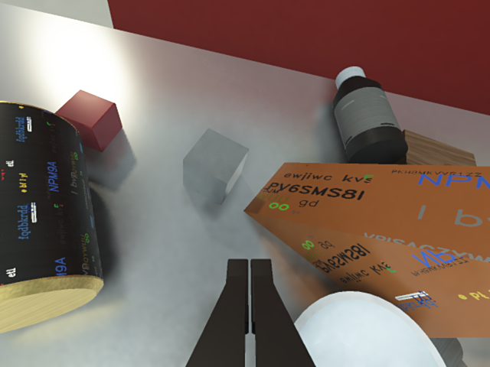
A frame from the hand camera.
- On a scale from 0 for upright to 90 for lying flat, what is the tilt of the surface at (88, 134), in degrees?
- About 0 degrees
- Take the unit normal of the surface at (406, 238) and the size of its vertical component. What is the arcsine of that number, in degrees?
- About 45 degrees
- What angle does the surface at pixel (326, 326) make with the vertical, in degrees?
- About 35 degrees
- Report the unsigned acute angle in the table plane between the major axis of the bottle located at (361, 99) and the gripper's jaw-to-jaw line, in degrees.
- About 87 degrees
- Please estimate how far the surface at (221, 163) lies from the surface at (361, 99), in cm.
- About 15.1 cm
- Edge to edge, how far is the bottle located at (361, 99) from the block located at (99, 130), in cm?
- About 20.4 cm
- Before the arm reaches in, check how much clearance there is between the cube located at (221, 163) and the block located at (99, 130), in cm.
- About 7.1 cm
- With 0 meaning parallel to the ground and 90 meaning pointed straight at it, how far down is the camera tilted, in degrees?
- About 58 degrees
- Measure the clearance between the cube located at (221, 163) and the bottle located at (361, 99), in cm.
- About 10.0 cm
